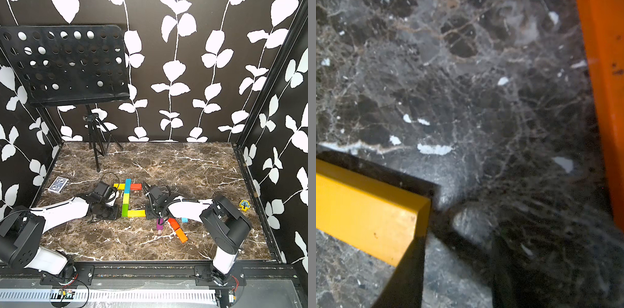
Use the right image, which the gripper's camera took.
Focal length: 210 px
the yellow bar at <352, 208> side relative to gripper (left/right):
left
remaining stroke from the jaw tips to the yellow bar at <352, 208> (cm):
1.2
